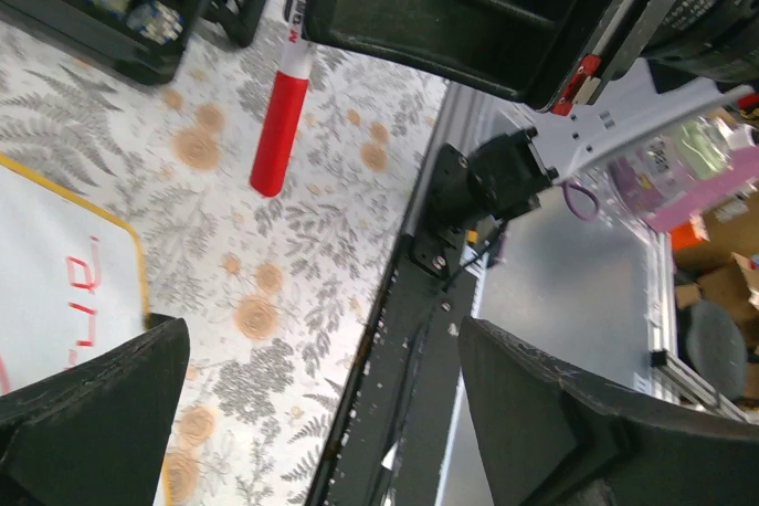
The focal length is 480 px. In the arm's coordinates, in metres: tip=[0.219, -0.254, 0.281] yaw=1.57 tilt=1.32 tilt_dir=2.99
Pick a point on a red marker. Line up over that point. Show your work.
Red marker: at (291, 85)
Where the gripper would land: (149, 413)
Gap right in the picture ≈ -0.026 m (measured in the arm's xy plane; from this camera angle, the point appears right of the landing spot)
Gap up in the picture ≈ 0.068 m
Picture right, in the arm's axes = (cos(yaw), sin(yaw)) = (cos(1.57), sin(1.57)) = (0.001, 1.000)
Picture up, in the arm's axes = (-sin(yaw), cos(yaw)) = (-1.000, 0.001)
Move = gap right × picture right + gap up × picture up = -0.026 × (0.001, 1.000) + 0.068 × (-1.000, 0.001) = (-0.068, -0.026) m
Target = tip + move = (0.219, -0.254) + (-0.068, -0.026) = (0.151, -0.280) m
Distance to move = √((-0.068)² + (-0.026)²) = 0.073 m
Already lined up (within 0.02 m)? 0.073 ≥ 0.02, so no
